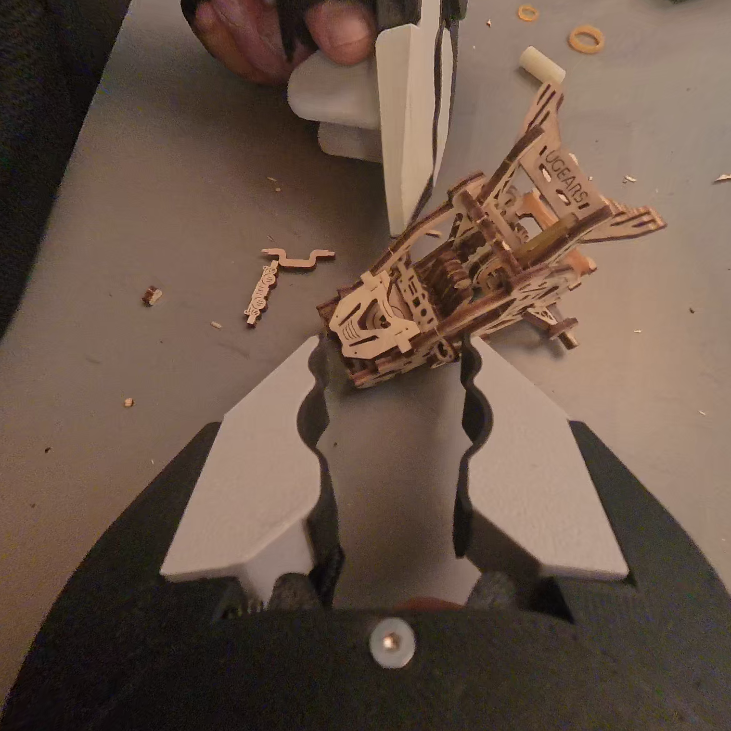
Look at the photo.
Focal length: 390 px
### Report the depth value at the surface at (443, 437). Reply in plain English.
In this image, the depth of the surface at (443, 437) is roughly 154 millimeters.

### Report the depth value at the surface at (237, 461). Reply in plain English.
In this image, the depth of the surface at (237, 461) is roughly 82 millimeters.

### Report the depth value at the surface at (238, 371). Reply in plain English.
In this image, the depth of the surface at (238, 371) is roughly 168 millimeters.

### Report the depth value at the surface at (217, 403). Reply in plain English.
In this image, the depth of the surface at (217, 403) is roughly 164 millimeters.

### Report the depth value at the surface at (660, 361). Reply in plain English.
In this image, the depth of the surface at (660, 361) is roughly 161 millimeters.

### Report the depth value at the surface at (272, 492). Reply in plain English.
In this image, the depth of the surface at (272, 492) is roughly 75 millimeters.

